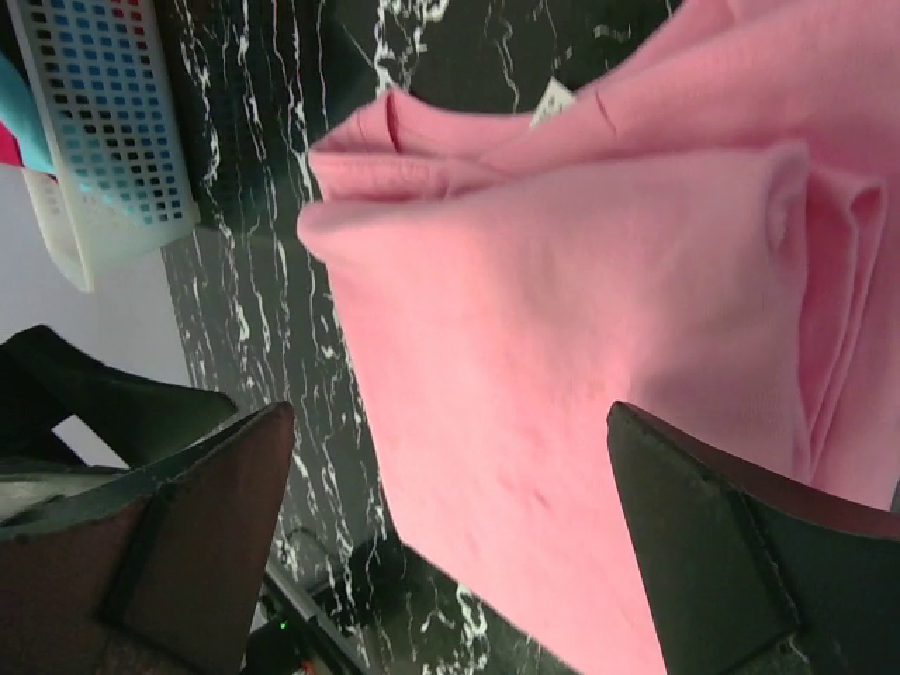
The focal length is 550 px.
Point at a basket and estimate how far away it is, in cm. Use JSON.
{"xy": [117, 203], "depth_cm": 44.2}
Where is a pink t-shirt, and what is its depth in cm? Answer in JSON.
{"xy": [677, 249], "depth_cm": 13.1}
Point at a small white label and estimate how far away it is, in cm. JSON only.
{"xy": [557, 97], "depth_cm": 18.3}
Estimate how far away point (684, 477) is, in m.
0.101
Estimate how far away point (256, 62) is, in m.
0.348
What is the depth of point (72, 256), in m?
0.585
